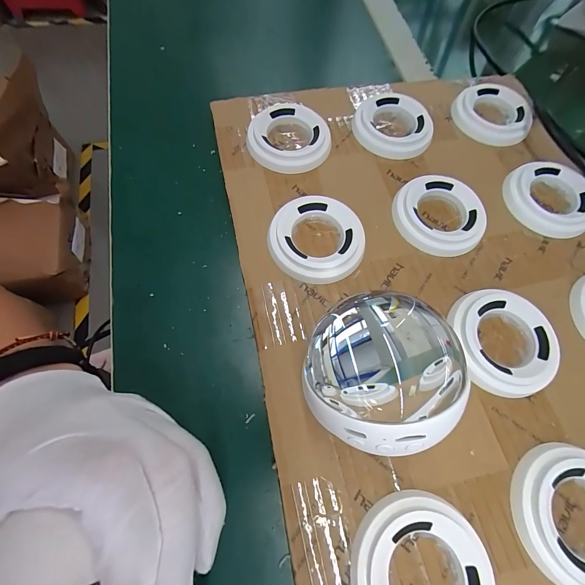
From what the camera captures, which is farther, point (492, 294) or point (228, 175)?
point (228, 175)

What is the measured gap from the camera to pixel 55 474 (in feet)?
0.34

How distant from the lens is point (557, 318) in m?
0.22

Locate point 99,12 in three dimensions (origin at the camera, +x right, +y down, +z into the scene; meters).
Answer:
(-0.836, -1.208, 1.312)

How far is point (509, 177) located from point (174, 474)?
326 millimetres

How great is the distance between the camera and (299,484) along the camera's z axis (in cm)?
17.3

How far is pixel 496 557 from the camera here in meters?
0.17

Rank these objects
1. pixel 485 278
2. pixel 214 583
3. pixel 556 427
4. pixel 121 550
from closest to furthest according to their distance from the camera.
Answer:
pixel 121 550 < pixel 214 583 < pixel 556 427 < pixel 485 278

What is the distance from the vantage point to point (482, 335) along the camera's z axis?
21.2 centimetres

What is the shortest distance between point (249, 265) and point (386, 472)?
0.16 m

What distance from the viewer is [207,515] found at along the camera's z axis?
0.448 ft

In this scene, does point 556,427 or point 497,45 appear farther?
point 497,45

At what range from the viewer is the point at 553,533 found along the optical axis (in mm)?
164

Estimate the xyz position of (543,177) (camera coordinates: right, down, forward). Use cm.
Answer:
(21.8, -10.0, 26.4)

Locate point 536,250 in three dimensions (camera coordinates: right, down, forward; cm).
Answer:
(19.4, -3.3, 24.1)

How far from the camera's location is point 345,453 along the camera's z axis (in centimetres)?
18.0

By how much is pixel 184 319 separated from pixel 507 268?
0.25m

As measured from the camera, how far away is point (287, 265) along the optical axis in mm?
215

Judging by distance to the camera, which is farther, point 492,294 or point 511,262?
point 511,262

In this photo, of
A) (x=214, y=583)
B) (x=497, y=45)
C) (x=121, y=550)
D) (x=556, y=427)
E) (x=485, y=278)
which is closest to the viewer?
(x=121, y=550)

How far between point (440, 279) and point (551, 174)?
148 mm

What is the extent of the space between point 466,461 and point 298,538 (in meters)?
0.11

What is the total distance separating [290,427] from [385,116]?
28.9 cm
